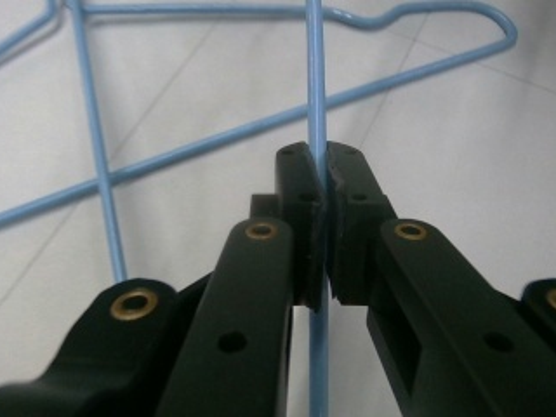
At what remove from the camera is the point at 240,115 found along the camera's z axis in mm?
165

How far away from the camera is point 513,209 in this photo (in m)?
0.144

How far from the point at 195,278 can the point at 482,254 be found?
0.351 feet

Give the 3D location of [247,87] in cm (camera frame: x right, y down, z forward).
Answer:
(-1.4, -5.5, 17.1)

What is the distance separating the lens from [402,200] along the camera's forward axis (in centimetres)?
14.7

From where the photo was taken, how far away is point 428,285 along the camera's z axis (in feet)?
0.205

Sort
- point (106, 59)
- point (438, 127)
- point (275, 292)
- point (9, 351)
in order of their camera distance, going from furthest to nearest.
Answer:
1. point (106, 59)
2. point (438, 127)
3. point (9, 351)
4. point (275, 292)

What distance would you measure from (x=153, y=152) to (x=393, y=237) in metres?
0.117

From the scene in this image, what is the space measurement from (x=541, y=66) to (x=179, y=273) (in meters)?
0.184

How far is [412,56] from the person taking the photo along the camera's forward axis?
17.4cm

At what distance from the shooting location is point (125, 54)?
0.593 ft

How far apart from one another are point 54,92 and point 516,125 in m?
0.207

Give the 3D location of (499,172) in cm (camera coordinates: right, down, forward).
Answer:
(9.0, -1.5, 15.0)

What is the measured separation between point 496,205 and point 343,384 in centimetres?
9.0

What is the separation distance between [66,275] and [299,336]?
0.294ft

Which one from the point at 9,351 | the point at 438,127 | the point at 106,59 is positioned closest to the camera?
the point at 9,351

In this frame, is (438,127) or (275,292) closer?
(275,292)

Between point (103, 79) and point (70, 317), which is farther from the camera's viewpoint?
point (103, 79)

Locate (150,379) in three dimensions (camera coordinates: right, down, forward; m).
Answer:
(-0.018, 0.024, 0.054)

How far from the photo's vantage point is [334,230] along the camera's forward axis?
0.301ft

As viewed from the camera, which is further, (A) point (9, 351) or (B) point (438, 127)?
(B) point (438, 127)

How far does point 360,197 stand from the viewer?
0.290ft

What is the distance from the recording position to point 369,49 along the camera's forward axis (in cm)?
17.6
